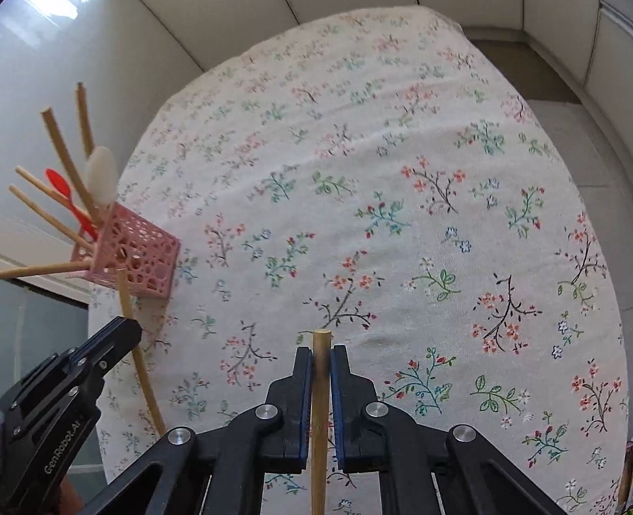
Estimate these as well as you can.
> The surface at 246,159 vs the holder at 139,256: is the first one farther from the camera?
Yes.
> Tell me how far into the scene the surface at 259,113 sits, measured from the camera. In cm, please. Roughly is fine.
34 centimeters.
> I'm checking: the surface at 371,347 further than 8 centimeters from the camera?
Yes.
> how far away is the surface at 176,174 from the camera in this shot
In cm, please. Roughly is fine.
36 centimeters.
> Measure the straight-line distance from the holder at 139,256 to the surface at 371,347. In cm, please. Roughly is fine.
23 centimeters.
